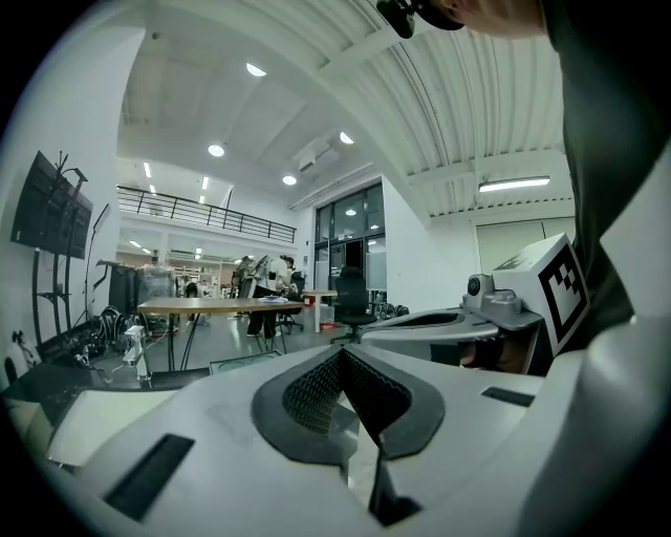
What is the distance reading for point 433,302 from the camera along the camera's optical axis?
3.525 m

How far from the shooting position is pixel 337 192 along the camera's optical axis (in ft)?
18.920

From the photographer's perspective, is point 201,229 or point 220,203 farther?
point 220,203

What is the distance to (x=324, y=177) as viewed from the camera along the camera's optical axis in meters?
5.913

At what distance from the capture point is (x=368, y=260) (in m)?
5.223

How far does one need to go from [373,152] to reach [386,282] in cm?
380.9

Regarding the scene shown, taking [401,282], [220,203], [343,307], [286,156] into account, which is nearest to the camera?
[343,307]

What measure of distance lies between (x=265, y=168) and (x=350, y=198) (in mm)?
3668

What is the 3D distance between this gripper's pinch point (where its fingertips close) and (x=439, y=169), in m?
2.685

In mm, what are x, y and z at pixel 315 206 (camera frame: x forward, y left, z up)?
(6549, 1058, 2677)

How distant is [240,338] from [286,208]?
631.2 centimetres

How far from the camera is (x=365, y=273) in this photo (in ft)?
17.122

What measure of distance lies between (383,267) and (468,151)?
3.773m

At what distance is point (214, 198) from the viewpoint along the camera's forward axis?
596.1cm

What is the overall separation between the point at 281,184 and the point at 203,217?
352.6 centimetres

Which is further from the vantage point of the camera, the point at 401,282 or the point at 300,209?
the point at 300,209

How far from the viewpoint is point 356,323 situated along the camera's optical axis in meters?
2.007

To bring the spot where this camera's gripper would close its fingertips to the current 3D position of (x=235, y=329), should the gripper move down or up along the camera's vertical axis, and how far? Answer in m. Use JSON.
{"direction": "down", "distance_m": 1.131}

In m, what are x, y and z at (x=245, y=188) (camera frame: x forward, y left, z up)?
(5.730, 3.981, 3.384)

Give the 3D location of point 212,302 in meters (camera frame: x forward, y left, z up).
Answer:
(0.881, 0.855, -0.236)

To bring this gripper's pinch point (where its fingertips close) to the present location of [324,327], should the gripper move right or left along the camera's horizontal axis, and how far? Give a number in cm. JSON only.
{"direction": "left", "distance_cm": 30.6}

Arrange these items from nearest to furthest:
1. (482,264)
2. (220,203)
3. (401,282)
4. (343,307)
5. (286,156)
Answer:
(343,307)
(482,264)
(401,282)
(286,156)
(220,203)

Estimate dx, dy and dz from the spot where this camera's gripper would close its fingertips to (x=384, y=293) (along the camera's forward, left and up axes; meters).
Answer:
(4.622, -1.375, -0.737)

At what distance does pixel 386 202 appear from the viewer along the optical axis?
4.532 meters

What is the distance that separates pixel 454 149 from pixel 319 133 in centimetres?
430.9

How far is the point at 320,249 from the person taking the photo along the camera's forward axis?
6699 millimetres
